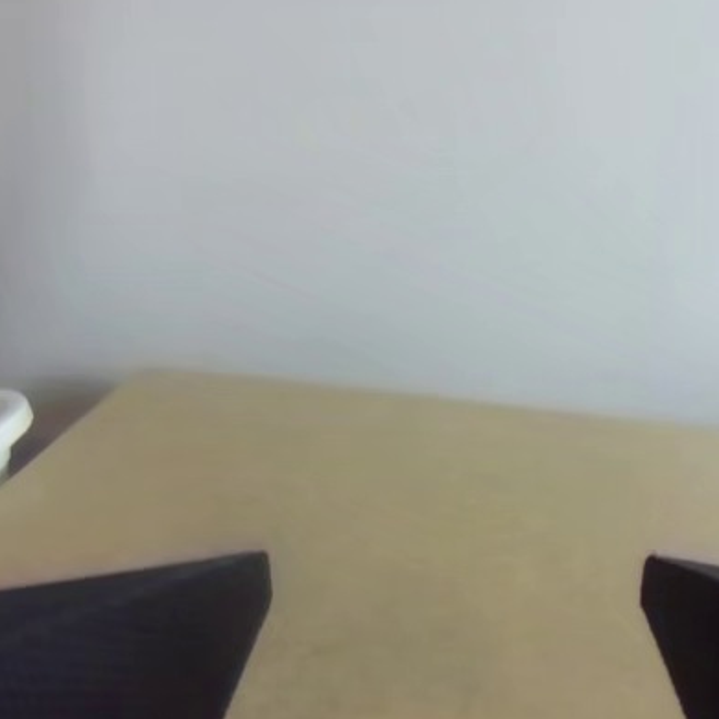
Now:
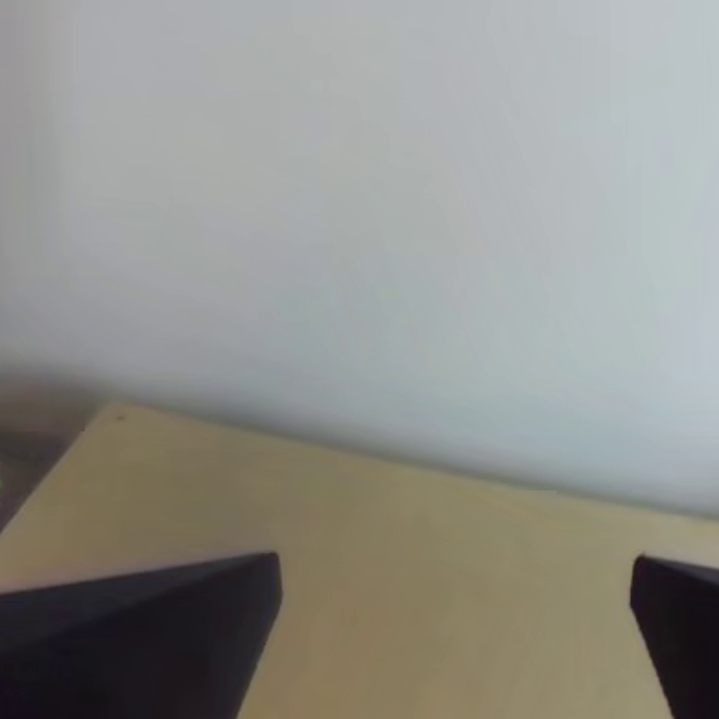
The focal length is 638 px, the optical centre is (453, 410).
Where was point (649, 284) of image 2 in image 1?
[660, 209]
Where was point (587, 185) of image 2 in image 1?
[588, 119]
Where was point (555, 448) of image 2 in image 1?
[592, 387]
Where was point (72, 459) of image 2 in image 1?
[105, 404]
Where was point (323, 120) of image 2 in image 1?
[337, 82]
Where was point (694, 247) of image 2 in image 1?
[696, 170]
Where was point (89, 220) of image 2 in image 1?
[114, 201]
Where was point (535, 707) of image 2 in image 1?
[622, 568]
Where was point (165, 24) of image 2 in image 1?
[182, 11]
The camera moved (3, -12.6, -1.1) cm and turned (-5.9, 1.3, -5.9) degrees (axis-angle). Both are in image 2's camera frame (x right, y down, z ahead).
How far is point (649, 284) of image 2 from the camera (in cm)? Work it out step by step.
Match in image 1: (660, 209)
Lens distortion: too large to triangulate
Depth by eye ~ 61.8 cm
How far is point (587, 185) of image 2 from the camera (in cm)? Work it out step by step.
Match in image 1: (588, 119)
Lens distortion: too large to triangulate
Depth by eye ~ 56.9 cm
